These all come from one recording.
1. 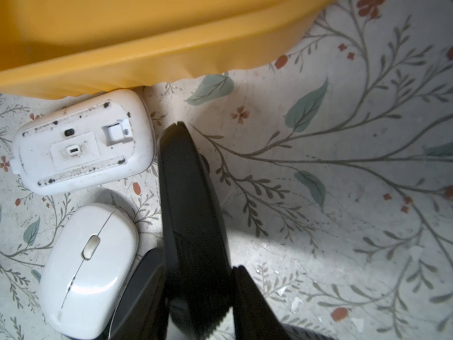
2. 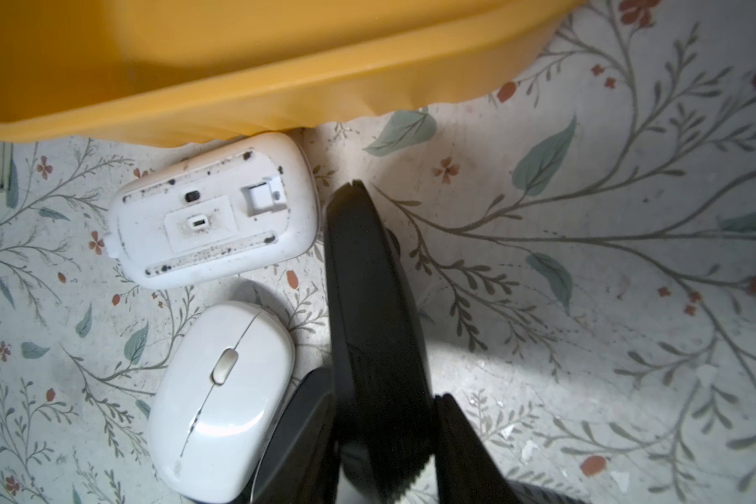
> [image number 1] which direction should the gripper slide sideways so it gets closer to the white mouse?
left
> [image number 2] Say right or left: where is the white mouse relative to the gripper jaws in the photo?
left
